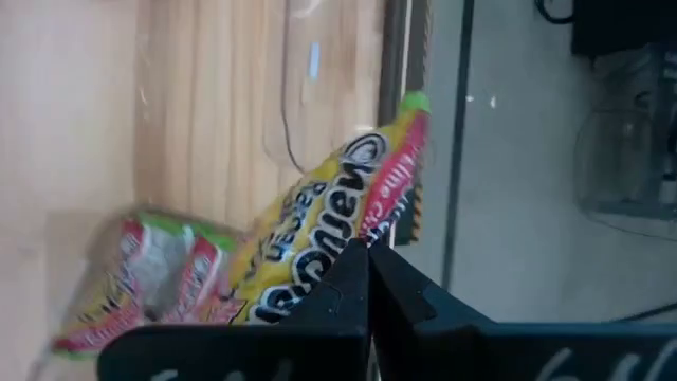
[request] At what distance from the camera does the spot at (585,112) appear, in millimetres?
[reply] 2150 mm.
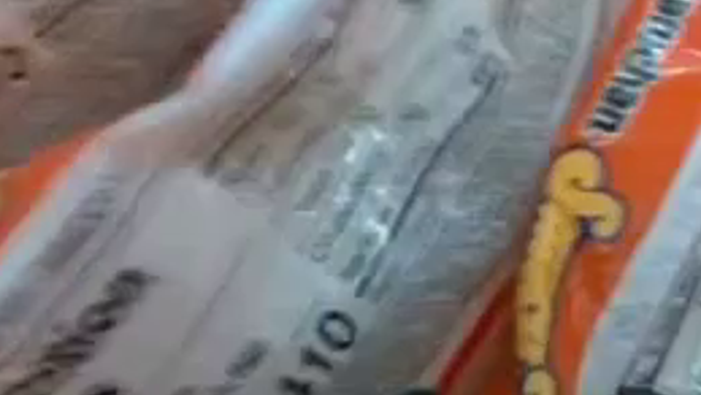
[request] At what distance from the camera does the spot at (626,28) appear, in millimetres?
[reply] 105 mm.
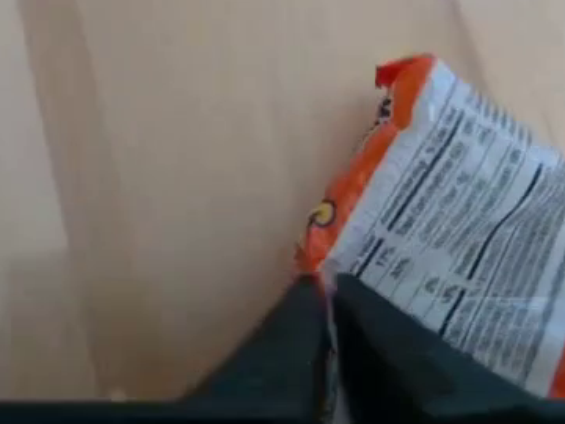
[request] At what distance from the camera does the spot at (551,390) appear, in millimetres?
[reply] 99 mm.
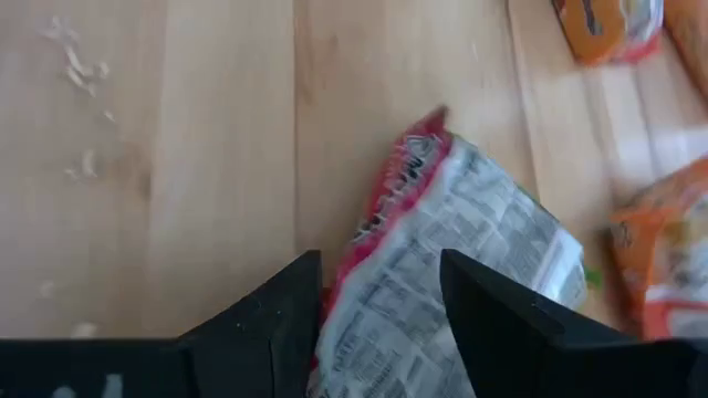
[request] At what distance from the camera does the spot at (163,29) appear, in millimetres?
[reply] 114 mm.
